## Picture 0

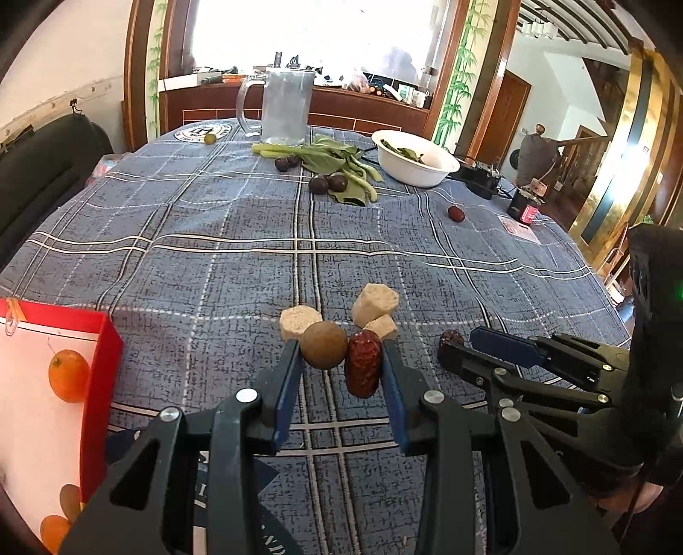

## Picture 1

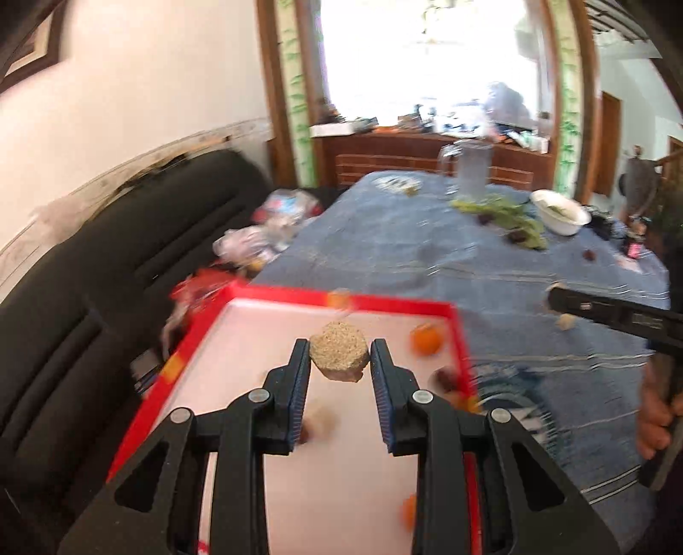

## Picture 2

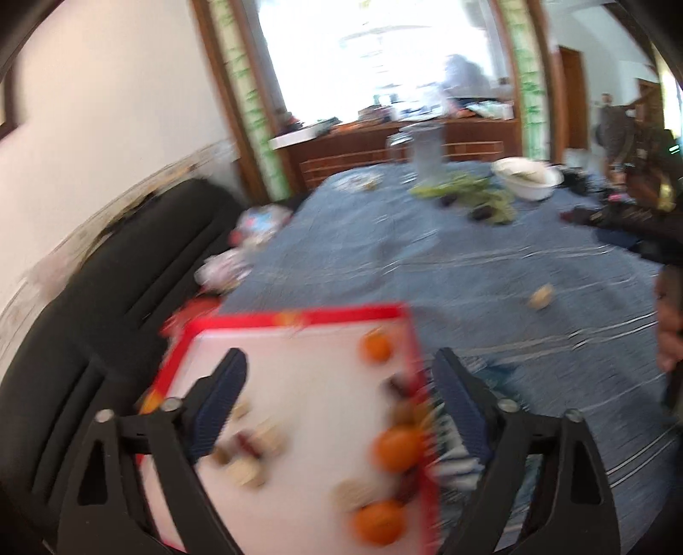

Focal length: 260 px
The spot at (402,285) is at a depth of 32 cm.
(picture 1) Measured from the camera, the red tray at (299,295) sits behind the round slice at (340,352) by 17 cm.
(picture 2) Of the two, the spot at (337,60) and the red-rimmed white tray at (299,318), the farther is the spot at (337,60).
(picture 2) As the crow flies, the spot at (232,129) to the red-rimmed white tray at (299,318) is 140 cm.
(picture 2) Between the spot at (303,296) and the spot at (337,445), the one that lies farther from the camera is the spot at (303,296).
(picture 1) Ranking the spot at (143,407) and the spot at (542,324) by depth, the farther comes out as the spot at (542,324).
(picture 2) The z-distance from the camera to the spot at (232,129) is 120 cm.
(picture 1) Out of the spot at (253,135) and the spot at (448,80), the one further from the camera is the spot at (253,135).
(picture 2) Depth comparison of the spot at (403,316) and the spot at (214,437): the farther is the spot at (403,316).
